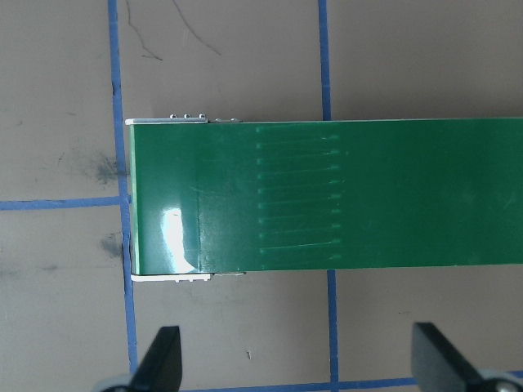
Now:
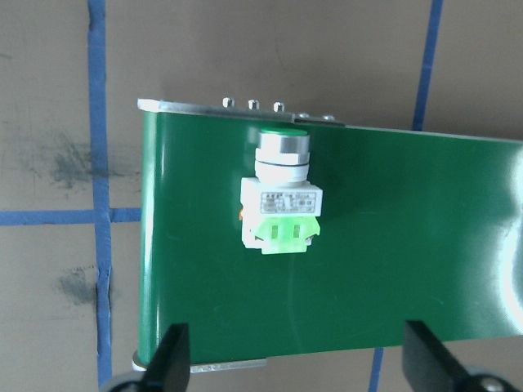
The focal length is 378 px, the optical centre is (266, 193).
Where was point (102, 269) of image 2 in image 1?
[125, 234]
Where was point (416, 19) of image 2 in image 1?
[311, 57]
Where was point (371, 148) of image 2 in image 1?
[261, 133]
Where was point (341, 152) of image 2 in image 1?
[242, 137]
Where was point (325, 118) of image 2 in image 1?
[232, 119]
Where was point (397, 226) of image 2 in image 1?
[290, 183]
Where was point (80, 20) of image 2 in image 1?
[108, 90]
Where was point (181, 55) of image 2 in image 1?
[162, 101]
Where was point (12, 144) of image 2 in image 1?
[76, 160]
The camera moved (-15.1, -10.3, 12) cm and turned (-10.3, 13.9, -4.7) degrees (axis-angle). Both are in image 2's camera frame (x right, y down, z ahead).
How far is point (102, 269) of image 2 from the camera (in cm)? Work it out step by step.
Match in image 1: (125, 234)
Lens distortion: small
Without the rotation = (125, 234) rotated by (10.3, -13.9, 4.7) degrees = (7, 149)
Shift in y = 149 - 269 = -120 px
Pixels from centre = 149 - 193 = -44 px
Depth = (focal length × move down - pixels from centre × move ahead) / shift = (378 × (-10.3) - (-44) × 12) / (-120) = (-3893.4 - (-528)) / (-120) = -3365.4 / (-120) = 28.0 cm
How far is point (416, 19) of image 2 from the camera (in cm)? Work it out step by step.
Match in image 1: (311, 57)
Lens distortion: small
Without the rotation = (311, 57) rotated by (10.3, -13.9, 4.7) degrees = (234, -25)
Shift in x = 234 - 416 = -182 px
Pixels from centre = 234 - 266 = -32 px
Depth = (focal length × move right - pixels from centre × move ahead) / shift = (378 × (-15.1) - (-32) × 12) / (-182) = (-5707.8 - (-384)) / (-182) = -5323.8 / (-182) = 29.3 cm
